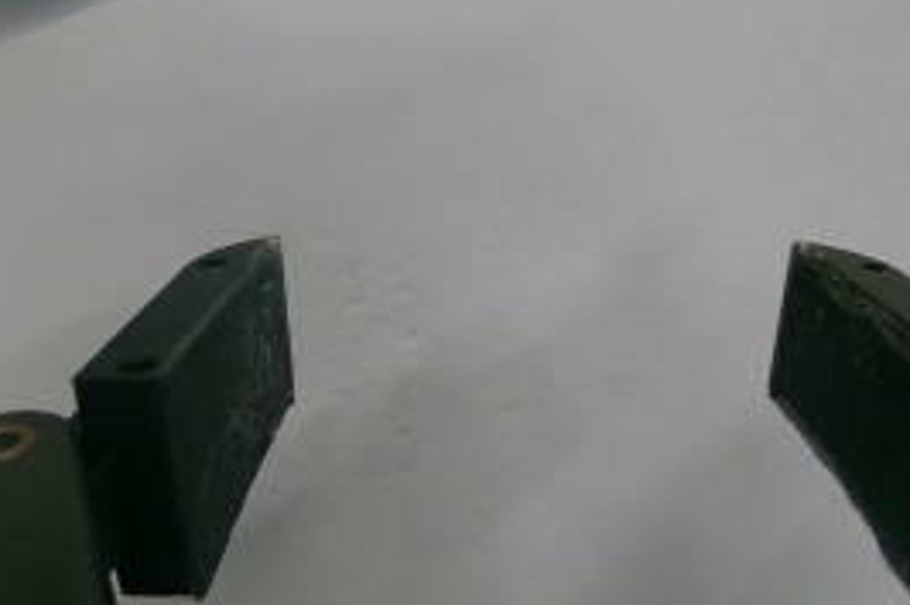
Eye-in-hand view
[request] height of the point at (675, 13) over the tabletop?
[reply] It's 0.0 inches up.
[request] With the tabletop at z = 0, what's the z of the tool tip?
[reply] I'd estimate 1.2 inches.
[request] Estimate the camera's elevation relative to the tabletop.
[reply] The camera is at 5.0 inches.
